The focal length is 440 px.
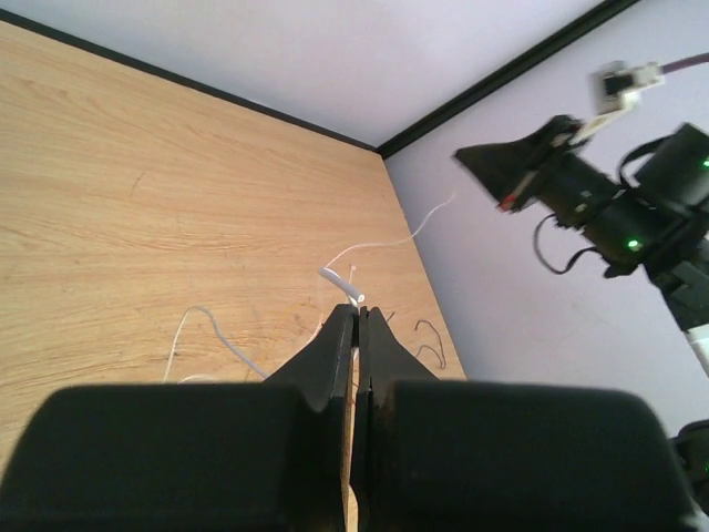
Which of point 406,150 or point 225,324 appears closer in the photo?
point 225,324

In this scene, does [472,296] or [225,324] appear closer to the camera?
[225,324]

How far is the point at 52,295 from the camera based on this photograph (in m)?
0.37

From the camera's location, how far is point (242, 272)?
54.9cm

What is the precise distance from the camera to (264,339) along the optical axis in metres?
0.54

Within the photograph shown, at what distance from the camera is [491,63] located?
877 mm

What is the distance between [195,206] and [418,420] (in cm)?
54.6

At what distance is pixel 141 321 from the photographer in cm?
42.2

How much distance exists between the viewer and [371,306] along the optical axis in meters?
0.75

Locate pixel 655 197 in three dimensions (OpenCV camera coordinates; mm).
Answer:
(254, -59, 363)

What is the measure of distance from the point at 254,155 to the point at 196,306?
0.921ft

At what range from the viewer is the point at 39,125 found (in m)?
0.42

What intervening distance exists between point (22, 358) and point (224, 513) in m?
0.40

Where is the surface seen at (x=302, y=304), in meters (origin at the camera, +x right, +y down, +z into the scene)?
(-0.073, 0.052, 0.616)

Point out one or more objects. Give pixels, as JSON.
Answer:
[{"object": "zip tie", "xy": [341, 284]}]

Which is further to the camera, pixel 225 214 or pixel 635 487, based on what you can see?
pixel 225 214

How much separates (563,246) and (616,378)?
0.900 ft

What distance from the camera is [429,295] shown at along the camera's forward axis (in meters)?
0.94
